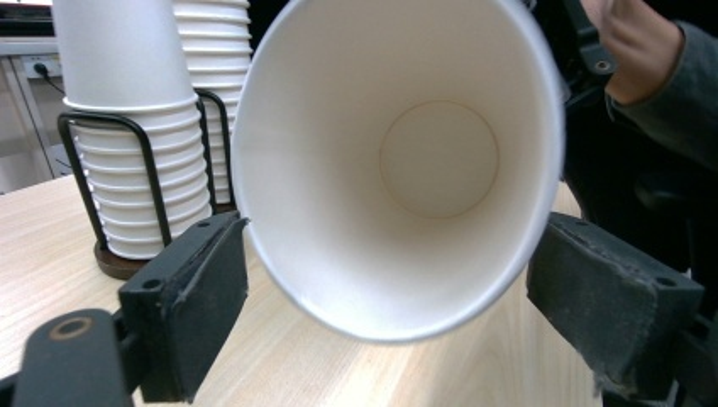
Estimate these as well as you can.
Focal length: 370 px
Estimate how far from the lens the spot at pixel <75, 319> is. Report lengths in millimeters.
Roughly 63 millimeters

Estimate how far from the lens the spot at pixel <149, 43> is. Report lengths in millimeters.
Roughly 236 millimeters

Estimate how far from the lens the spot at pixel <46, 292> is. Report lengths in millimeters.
Roughly 268 millimeters

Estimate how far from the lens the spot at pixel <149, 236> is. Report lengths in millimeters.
Roughly 275 millimeters

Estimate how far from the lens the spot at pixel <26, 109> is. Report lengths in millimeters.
Roughly 1282 millimeters

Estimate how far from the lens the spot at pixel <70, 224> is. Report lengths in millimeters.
Roughly 350 millimeters

